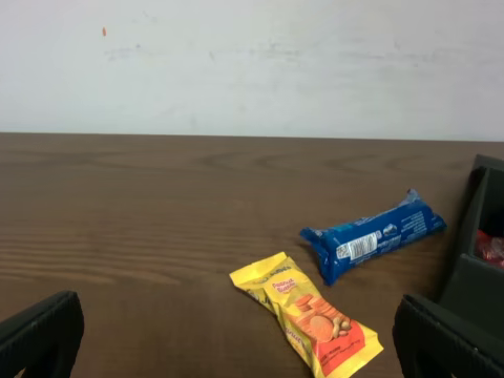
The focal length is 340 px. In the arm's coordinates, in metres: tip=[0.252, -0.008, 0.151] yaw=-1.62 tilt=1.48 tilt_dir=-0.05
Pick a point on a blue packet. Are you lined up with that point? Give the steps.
Blue packet: pixel (353, 242)
Where the gripper would land if it went straight down: below the picture
Error right in the picture ≈ 0.115 m
Error up in the picture ≈ 0.184 m
Picture right, in the arm's axes = (cos(yaw), sin(yaw)) = (cos(-1.62), sin(-1.62)) = (-0.049, -0.999)
Picture up, in the arm's axes = (-sin(yaw), cos(yaw)) = (0.999, -0.049)
Move = error right × picture right + error up × picture up = 0.115 × (-0.049, -0.999) + 0.184 × (0.999, -0.049) = (0.178, -0.124) m
New position = tip + move = (0.252, -0.008) + (0.178, -0.124) = (0.430, -0.132) m
Distance to move = √(0.178² + (-0.124)²) = 0.217 m
Lined up (within 0.02 m)? 0.217 ≥ 0.02, so no
